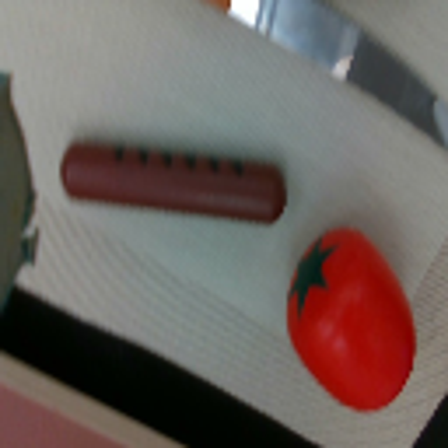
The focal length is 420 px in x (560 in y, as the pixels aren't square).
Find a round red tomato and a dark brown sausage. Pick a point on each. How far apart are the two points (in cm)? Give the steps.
Round red tomato: pixel (355, 320), depth ≈ 17.6 cm
Dark brown sausage: pixel (173, 180), depth ≈ 19.0 cm
Difference across the image ≈ 8.9 cm
Depth difference = 19.0 − 17.6 = 1.4 cm
Total distance = √(difference across the image² + depth difference²) = √(8.9² + 1.4²) = 9.0 cm
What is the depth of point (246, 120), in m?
0.19
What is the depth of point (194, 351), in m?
0.23
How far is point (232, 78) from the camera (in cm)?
18.7
